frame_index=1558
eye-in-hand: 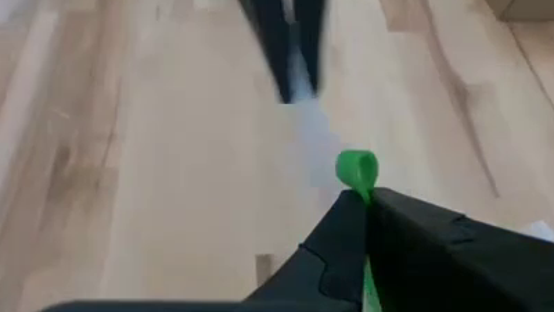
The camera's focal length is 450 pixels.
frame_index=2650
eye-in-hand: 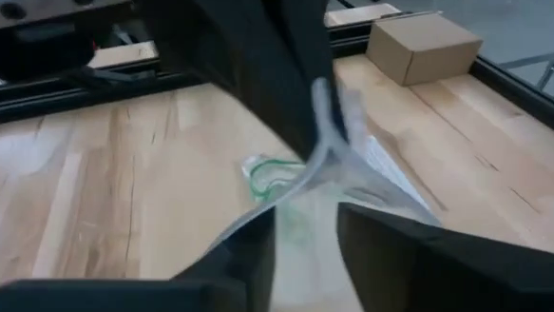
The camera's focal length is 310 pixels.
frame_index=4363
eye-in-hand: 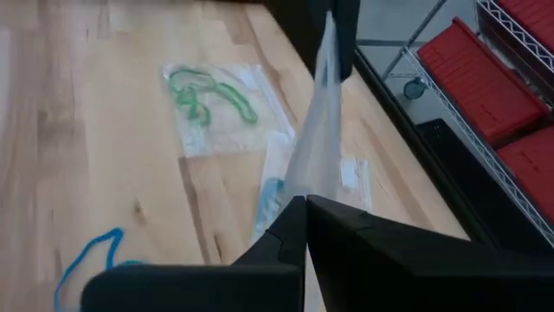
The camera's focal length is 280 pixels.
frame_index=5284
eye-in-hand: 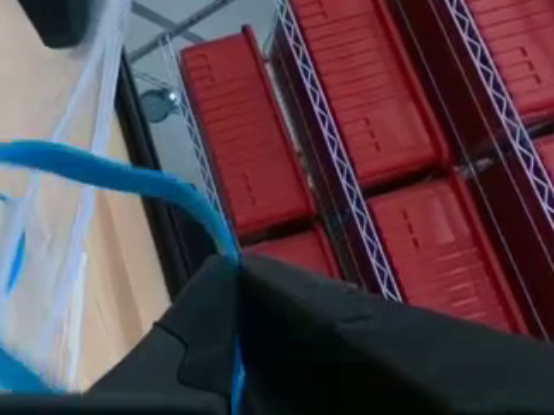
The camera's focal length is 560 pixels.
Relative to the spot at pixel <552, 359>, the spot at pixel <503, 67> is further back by 111.5 centimetres.
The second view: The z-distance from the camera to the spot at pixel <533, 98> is 36.2 centimetres.
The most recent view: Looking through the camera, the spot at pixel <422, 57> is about 134.0 centimetres away.
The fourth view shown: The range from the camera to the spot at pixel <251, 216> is 142.2 centimetres.
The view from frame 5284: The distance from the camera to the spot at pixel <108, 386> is 5.9 centimetres.
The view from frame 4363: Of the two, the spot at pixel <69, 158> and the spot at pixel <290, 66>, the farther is the spot at pixel <290, 66>.
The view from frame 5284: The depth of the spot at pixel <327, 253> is 141.0 centimetres.
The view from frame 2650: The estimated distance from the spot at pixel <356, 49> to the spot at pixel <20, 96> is 49.4 centimetres.
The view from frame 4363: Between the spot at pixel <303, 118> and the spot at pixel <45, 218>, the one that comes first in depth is the spot at pixel <45, 218>.
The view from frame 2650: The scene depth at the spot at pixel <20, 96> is 42.6 centimetres.
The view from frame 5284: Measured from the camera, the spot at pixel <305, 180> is 143.8 centimetres away.
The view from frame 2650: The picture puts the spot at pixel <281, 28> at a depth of 8.6 centimetres.
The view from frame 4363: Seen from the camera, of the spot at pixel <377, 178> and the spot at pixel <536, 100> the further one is the spot at pixel <536, 100>.
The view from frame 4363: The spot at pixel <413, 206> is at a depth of 39.9 centimetres.
